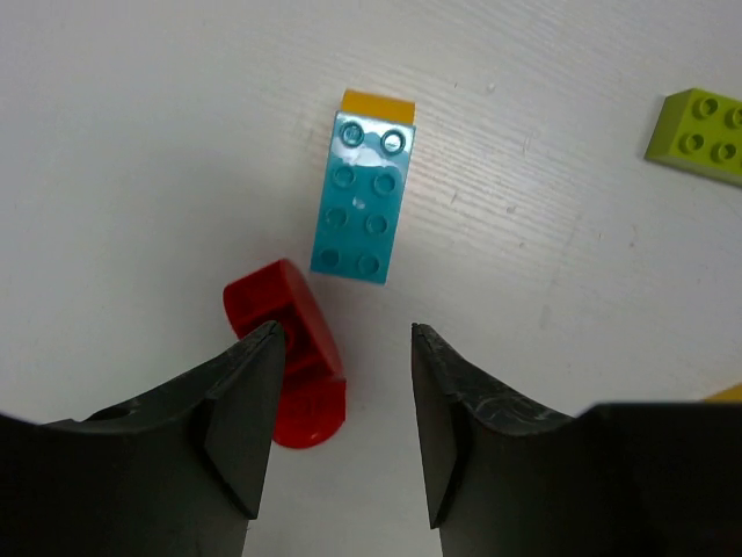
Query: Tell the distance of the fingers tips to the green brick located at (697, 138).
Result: 0.192 m.
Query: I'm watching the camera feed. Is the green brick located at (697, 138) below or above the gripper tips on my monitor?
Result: Above.
